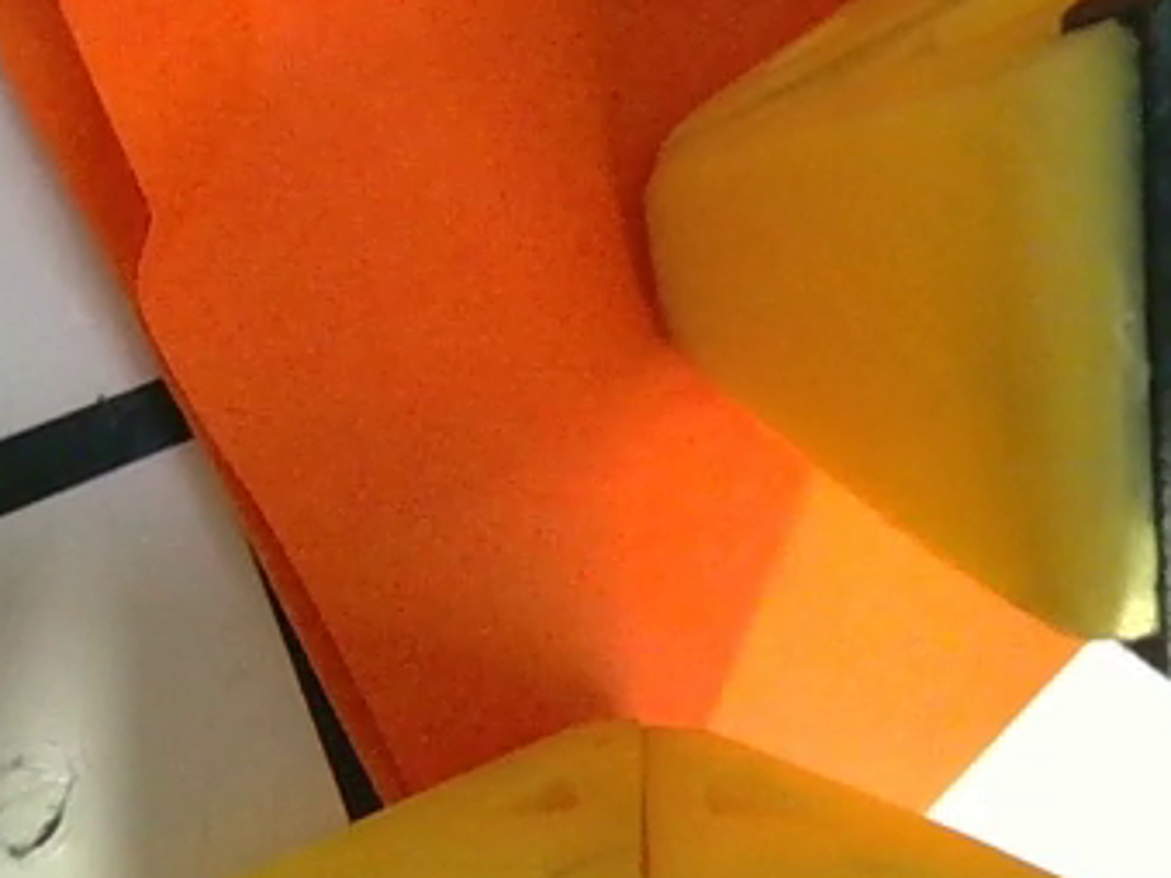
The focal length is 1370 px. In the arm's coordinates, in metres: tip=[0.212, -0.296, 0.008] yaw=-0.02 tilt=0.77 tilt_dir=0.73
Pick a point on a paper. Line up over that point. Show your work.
Paper: pixel (440, 88)
Spot straight below the gripper: (608, 791)
Error right in the picture ≈ -0.014 m
Error up in the picture ≈ 0.048 m
Picture right, in the arm's axes = (cos(yaw), sin(yaw)) = (cos(-0.02), sin(-0.02)) = (1.000, -0.020)
Picture up, in the arm's axes = (-sin(yaw), cos(yaw)) = (0.020, 1.000)
Move = error right × picture right + error up × picture up = -0.014 × (1.000, -0.020) + 0.048 × (0.020, 1.000) = (-0.013, 0.048) m
Goal = tip + move = (0.212, -0.296) + (-0.013, 0.048) = (0.199, -0.248) m
Distance to move = √((-0.013)² + 0.048²) = 0.050 m
Lined up already (within 0.02 m)? 0.050 ≥ 0.02, so no
